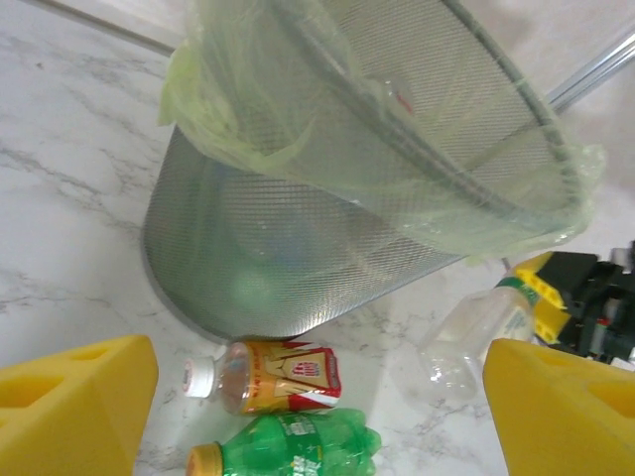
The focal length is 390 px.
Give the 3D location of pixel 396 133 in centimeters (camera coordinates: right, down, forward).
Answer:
(3.0, -3.8, 14.3)

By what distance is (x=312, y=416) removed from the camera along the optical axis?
32.9 cm

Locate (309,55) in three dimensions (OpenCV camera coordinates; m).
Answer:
(-0.003, -0.065, 0.138)

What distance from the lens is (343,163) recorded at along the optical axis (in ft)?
0.508

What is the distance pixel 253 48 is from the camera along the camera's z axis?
6.01 inches

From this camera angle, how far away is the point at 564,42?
661mm

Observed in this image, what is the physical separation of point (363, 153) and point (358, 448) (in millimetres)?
275

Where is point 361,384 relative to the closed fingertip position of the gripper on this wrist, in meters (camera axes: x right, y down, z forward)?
(0.049, 0.134, 0.333)

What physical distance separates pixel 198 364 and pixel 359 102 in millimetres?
245

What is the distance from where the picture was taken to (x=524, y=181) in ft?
0.874

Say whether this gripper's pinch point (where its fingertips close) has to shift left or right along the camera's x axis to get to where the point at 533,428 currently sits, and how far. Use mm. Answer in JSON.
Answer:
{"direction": "right", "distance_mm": 41}

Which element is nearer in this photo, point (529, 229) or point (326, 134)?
point (326, 134)

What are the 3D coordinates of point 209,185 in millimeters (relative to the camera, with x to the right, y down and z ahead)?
(-64, -31, 235)

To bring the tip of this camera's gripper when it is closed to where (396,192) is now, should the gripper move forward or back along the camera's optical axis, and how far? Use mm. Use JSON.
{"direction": "forward", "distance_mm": 65}

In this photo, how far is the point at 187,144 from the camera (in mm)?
245

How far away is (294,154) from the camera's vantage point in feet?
0.527

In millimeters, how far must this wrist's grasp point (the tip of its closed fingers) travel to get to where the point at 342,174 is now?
85

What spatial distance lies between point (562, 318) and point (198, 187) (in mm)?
349

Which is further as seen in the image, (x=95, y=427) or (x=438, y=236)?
(x=438, y=236)

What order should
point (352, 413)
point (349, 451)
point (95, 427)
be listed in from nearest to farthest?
point (95, 427) < point (349, 451) < point (352, 413)

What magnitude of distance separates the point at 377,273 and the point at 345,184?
0.079 meters

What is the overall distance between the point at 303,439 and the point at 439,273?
0.393 metres

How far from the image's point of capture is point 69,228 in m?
0.336

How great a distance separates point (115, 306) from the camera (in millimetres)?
326

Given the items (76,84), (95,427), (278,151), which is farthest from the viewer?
(76,84)

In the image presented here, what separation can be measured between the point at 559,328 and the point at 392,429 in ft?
0.657
